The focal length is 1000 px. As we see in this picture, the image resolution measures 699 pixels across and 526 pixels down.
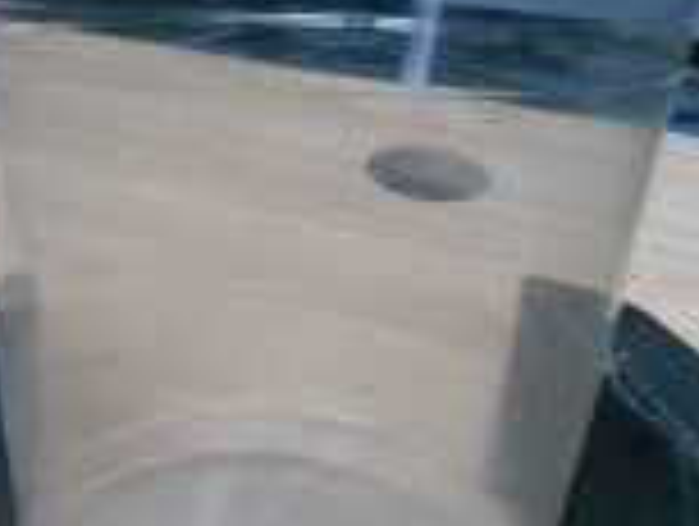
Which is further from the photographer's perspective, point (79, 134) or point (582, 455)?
point (582, 455)

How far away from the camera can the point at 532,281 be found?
77 millimetres

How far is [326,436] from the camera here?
0.260 ft

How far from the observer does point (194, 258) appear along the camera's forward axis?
2.85 inches

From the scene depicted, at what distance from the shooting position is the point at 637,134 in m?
0.076

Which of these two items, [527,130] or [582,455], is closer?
[527,130]

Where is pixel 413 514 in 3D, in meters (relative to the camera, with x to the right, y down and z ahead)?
(0.005, 0.021, 0.084)

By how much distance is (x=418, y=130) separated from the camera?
70mm

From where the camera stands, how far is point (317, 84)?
68 millimetres

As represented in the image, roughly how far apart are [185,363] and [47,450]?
1.7cm

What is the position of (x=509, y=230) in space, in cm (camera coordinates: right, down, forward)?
(1.1, -0.2, 7.5)

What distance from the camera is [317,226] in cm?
7.2

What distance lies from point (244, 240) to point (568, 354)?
2.9 cm

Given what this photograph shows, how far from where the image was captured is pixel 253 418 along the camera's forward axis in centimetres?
7.8
